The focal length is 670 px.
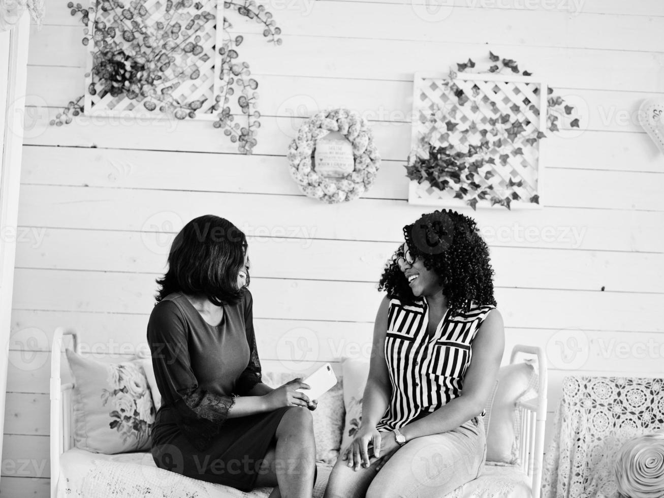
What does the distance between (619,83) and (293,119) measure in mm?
1240

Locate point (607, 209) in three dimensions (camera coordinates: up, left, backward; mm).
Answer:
(150, -1039, -2529)

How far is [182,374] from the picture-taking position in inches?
68.6

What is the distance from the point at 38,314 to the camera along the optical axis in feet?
7.97

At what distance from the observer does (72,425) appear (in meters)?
2.14

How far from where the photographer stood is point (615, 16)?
8.36 feet

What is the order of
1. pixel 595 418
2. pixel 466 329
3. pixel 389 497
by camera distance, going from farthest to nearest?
pixel 595 418 > pixel 466 329 > pixel 389 497

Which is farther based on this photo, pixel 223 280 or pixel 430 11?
pixel 430 11

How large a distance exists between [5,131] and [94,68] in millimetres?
506

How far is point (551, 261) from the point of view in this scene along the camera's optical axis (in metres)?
2.51

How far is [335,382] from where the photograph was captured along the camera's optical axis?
1.83m

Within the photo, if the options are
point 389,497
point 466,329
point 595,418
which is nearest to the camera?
point 389,497

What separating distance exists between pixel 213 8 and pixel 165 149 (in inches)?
21.4

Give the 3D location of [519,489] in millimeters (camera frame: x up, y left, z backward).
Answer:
(-665, -519, -1860)

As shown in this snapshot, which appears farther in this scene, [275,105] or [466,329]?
[275,105]

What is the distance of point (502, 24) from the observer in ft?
8.28

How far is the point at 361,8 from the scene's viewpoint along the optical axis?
250cm

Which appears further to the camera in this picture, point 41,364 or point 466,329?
point 41,364

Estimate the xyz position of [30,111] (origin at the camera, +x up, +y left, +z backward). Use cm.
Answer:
(50, 110, -245)

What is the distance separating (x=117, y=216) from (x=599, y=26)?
1938 mm

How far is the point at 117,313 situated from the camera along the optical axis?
2.43 meters

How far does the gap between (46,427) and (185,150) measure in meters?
1.11

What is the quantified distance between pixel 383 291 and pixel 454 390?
0.63 m
